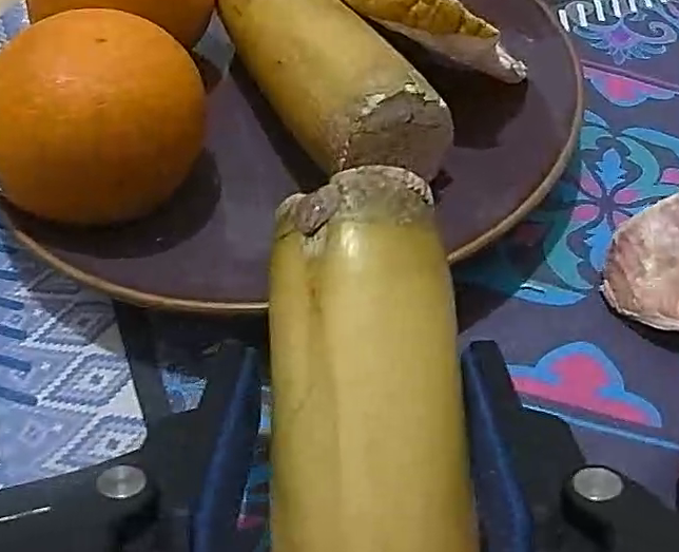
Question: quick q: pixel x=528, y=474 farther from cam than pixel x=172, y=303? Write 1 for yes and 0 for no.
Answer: 0

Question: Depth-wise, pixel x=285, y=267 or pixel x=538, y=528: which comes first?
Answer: pixel x=538, y=528

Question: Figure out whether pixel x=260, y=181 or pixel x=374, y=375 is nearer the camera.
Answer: pixel x=374, y=375

